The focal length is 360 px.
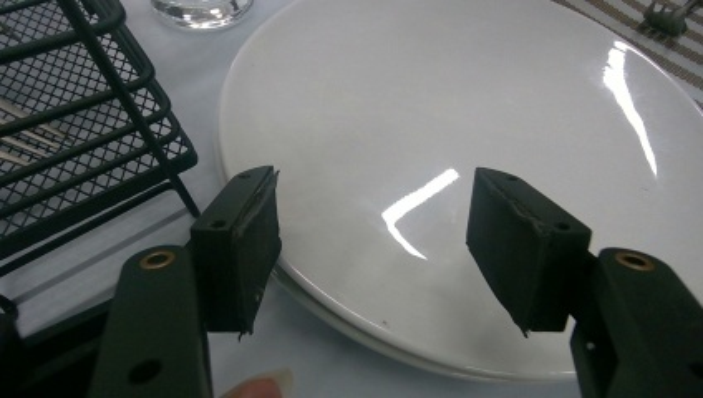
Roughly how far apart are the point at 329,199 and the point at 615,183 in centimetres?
12.4

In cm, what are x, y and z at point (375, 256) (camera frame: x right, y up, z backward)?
(0.9, -2.0, -13.0)

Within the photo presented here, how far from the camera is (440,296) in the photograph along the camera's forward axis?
123mm

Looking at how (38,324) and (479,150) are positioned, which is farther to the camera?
(479,150)

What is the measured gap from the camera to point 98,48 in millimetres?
75

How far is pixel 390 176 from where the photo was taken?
14.9cm

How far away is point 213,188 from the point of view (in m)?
0.145

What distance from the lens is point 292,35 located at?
174 millimetres

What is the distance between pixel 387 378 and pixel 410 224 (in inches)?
2.15

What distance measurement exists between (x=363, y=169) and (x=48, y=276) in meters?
0.118

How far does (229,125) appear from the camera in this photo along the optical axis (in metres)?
0.135

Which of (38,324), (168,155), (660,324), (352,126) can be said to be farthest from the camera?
(352,126)

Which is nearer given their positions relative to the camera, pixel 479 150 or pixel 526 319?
pixel 526 319

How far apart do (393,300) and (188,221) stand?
0.082 m

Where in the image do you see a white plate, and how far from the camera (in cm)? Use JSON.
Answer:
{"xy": [463, 106], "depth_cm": 17.4}

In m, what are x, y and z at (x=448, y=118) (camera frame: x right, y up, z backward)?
(0.046, 0.038, -0.169)

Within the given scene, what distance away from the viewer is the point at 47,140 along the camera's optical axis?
0.138 meters

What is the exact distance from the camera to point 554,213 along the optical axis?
7.6 cm
